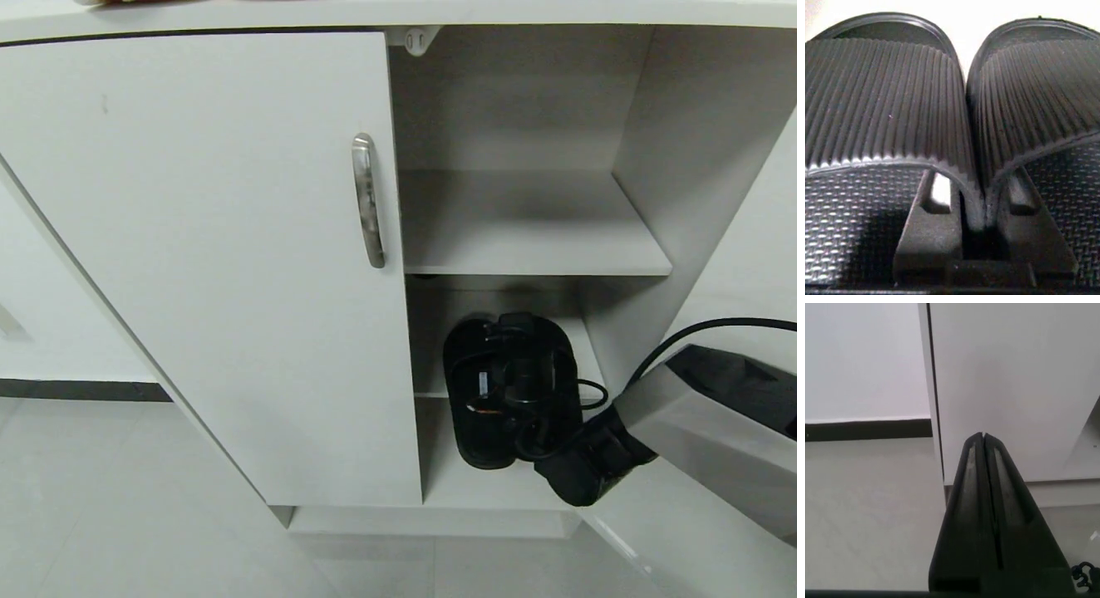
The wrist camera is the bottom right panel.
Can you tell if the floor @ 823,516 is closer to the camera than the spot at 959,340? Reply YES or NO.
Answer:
NO
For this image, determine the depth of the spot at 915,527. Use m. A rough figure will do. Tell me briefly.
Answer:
From the lens, the spot at 915,527 is about 0.61 meters away.
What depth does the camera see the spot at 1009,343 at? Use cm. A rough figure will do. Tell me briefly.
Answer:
Looking through the camera, the spot at 1009,343 is about 30 centimeters away.
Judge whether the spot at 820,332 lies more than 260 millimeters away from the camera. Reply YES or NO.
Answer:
YES
